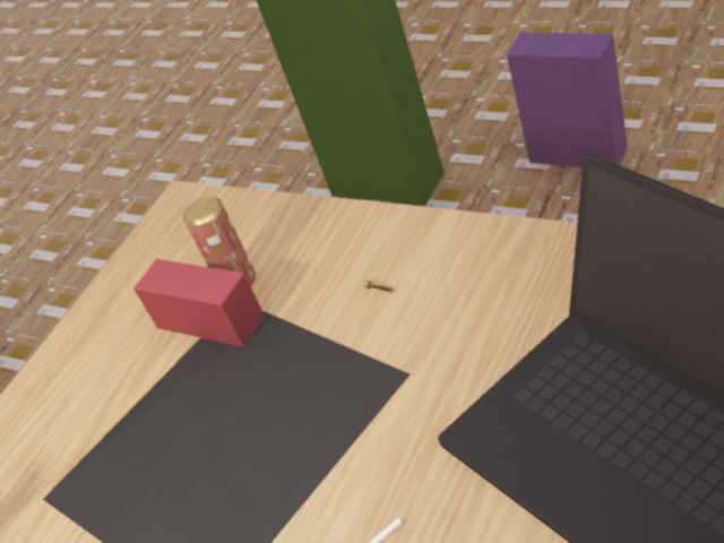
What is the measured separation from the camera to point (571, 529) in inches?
38.46

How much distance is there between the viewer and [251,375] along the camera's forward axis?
1253 millimetres

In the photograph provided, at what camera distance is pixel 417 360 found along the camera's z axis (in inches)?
47.18

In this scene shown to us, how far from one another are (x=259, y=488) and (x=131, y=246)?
52.0 cm

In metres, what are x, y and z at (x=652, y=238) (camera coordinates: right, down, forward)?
(0.289, -0.033, 1.031)

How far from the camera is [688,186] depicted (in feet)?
8.306

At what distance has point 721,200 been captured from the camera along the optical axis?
246.6 cm

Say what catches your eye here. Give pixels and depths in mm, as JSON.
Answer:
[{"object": "block", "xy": [200, 301], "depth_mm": 1255}, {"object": "laptop", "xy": [619, 378], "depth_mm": 1087}, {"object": "can", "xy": [217, 236], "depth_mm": 1298}]

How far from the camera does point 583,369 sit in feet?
3.633

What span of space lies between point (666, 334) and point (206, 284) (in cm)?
54.8

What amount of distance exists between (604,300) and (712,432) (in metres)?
0.183

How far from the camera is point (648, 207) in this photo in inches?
40.19

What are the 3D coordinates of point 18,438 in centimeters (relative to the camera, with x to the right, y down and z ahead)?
(-42.7, 20.7, 128.8)

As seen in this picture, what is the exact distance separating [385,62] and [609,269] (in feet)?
4.809

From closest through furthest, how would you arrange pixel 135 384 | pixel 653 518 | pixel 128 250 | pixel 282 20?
pixel 653 518 → pixel 135 384 → pixel 128 250 → pixel 282 20

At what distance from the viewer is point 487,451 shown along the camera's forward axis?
1067 millimetres

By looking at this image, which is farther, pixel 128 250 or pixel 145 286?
pixel 128 250

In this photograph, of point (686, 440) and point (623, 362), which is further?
point (623, 362)
